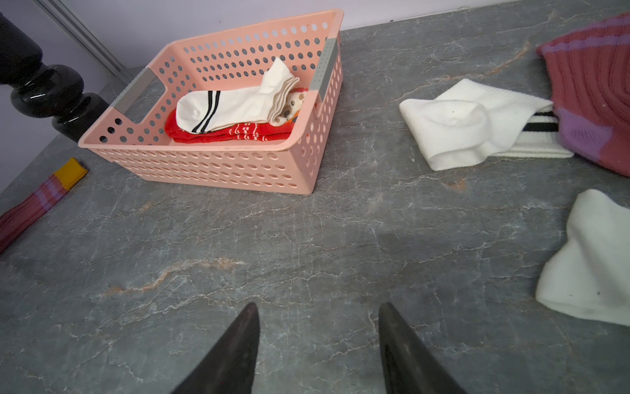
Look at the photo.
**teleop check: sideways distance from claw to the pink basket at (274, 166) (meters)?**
Left 0.039 m.

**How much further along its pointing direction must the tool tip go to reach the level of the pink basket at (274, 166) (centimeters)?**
12.4 cm.

